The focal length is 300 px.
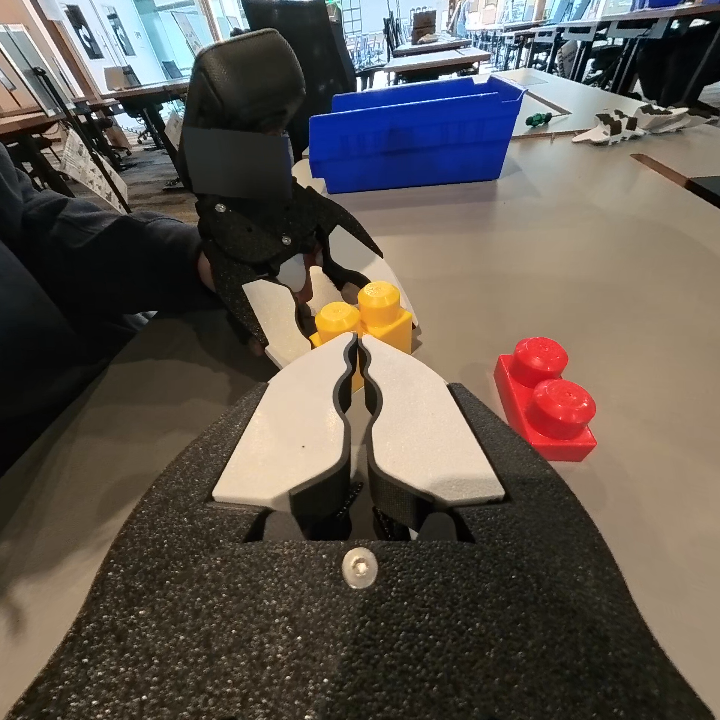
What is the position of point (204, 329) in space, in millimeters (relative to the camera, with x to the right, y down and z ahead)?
(-142, -28, 276)

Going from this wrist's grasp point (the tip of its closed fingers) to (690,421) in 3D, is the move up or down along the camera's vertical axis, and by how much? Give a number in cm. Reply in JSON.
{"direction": "down", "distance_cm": 4.4}

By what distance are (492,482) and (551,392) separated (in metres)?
0.105

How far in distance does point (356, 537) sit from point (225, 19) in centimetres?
746.5

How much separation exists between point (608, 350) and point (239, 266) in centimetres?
25.4

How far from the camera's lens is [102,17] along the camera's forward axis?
451.5 cm

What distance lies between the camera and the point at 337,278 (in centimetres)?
22.1

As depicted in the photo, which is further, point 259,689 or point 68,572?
point 68,572

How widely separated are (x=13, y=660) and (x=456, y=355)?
27.2 cm

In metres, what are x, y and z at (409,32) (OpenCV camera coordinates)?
(0.649, -4.283, 3.945)

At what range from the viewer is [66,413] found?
22.4 centimetres

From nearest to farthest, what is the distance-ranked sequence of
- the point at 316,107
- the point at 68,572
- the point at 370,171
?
the point at 68,572
the point at 370,171
the point at 316,107

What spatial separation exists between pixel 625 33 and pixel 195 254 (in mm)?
4014

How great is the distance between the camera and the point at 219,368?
240 mm

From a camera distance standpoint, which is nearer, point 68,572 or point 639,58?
point 68,572

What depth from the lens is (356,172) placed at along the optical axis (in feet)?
1.514

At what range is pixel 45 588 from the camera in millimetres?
146

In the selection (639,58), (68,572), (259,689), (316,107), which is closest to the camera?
(259,689)

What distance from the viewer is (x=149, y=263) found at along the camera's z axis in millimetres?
246

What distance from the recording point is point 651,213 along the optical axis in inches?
13.20

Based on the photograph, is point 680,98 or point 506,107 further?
point 680,98

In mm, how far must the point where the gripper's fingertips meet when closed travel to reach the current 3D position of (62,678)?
122

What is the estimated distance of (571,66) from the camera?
3.764 m

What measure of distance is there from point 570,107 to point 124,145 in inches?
231.22

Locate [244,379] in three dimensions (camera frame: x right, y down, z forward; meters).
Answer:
(-0.087, 0.015, 0.228)

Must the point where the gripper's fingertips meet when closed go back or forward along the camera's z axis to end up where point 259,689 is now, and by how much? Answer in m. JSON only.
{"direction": "back", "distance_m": 0.105}

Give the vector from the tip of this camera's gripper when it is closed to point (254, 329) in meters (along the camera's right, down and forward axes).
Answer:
(-0.063, -0.008, 0.039)
